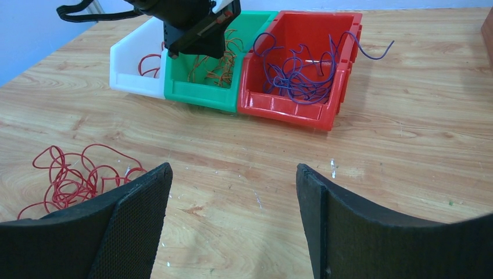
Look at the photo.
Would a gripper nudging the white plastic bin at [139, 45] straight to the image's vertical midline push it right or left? right
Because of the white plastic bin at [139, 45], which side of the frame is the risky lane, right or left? left
